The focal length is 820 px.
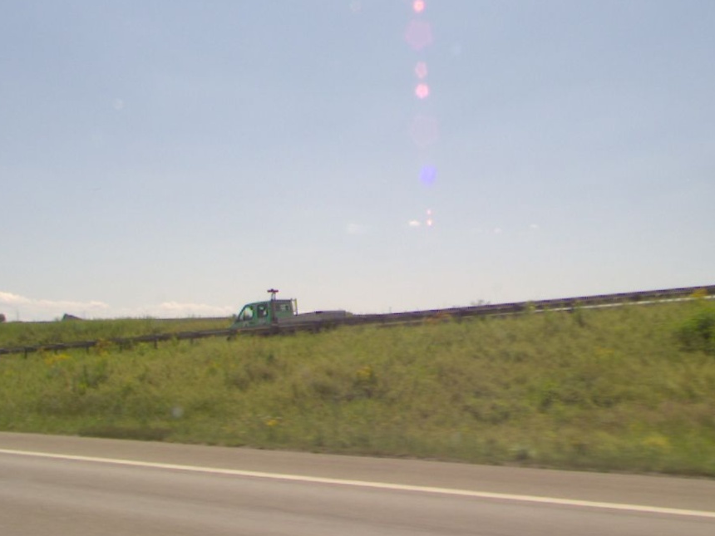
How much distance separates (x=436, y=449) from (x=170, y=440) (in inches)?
241

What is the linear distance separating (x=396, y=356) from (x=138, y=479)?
48.7 feet

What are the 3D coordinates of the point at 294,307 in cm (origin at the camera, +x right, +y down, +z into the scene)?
(-286, 181, 3823)

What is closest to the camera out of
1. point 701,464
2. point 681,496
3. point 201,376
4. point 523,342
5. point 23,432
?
point 681,496

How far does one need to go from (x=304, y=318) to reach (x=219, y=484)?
87.0 ft

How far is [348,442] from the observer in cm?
1547

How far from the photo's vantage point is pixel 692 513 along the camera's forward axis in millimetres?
8140

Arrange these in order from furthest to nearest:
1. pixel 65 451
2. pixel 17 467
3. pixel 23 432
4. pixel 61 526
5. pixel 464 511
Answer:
pixel 23 432 → pixel 65 451 → pixel 17 467 → pixel 464 511 → pixel 61 526

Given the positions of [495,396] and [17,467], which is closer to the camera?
[17,467]

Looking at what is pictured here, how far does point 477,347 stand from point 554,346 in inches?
101

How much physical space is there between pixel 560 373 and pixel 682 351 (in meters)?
3.17

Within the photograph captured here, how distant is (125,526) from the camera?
25.6 ft

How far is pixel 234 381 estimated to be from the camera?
26.7 metres

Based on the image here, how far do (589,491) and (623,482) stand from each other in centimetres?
98

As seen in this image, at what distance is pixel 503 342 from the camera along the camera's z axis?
2361 centimetres

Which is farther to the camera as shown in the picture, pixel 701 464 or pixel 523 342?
pixel 523 342

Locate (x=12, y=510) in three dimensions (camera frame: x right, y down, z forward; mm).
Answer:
(-3663, 2492, 8824)

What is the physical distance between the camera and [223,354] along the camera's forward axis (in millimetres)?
30541

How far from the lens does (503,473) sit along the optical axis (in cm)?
1152

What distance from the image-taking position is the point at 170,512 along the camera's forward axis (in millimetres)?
8632

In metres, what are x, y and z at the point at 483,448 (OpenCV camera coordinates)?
(2.20, 3.04, 13.96)

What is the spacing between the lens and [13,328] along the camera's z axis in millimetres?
62579

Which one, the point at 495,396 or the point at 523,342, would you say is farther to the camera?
the point at 523,342
